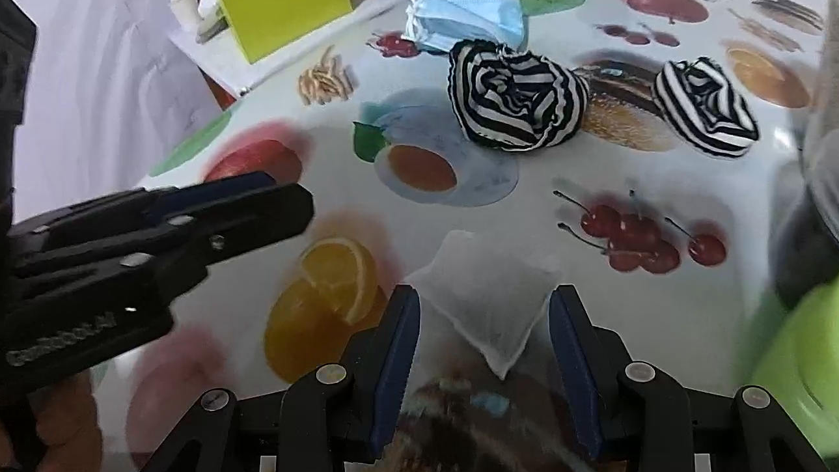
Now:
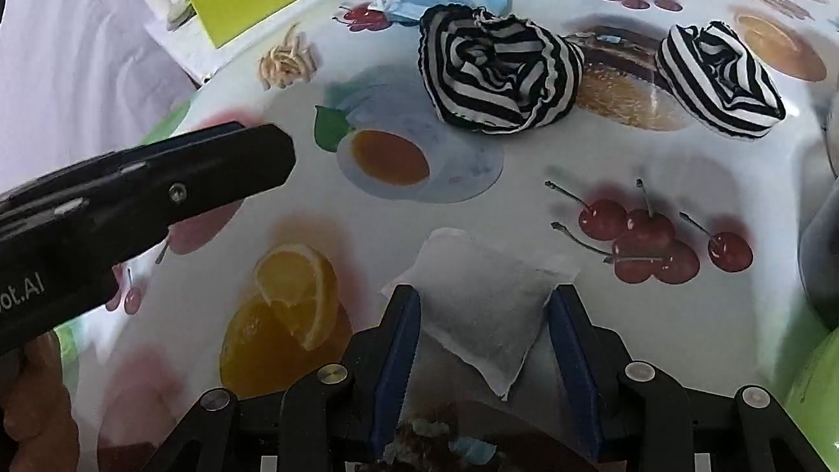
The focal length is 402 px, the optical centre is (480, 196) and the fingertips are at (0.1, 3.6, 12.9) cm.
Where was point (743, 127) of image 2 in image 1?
[723, 147]
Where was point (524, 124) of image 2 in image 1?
[537, 144]
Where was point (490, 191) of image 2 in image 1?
[508, 198]
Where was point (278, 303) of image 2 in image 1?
[322, 285]
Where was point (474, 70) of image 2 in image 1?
[495, 97]
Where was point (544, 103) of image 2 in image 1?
[554, 126]
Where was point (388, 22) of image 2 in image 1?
[417, 50]
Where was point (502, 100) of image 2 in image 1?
[519, 123]
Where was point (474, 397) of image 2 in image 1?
[484, 368]
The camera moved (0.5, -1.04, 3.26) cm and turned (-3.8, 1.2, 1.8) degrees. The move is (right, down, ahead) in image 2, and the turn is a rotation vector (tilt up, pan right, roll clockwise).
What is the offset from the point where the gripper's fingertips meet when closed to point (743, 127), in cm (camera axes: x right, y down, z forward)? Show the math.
In image 1: (723, 147)
Lens distortion: too large to triangulate
Estimated depth: about 14.8 cm
Right of the camera: about 11.6 cm
Down from the camera: about -3.1 cm
From the fingertips = (right, down, depth) - fingertips = (11.6, -3.1, 14.8) - (0.1, 3.6, 12.9) = (11.5, -6.7, 1.9) cm
Between the fingers? no
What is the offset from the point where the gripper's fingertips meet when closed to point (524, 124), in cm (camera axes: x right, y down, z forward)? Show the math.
In image 1: (537, 144)
Lens distortion: too large to triangulate
Estimated depth: about 17.3 cm
Right of the camera = (x - centre x) * depth / focal length = (524 - 480) * 17.3 / 402 = 1.9 cm
Down from the camera = (y - centre y) * depth / focal length = (124 - 196) * 17.3 / 402 = -3.1 cm
From the fingertips = (right, down, depth) - fingertips = (1.9, -3.1, 17.3) - (0.1, 3.6, 12.9) = (1.8, -6.7, 4.4) cm
Between the fingers? no
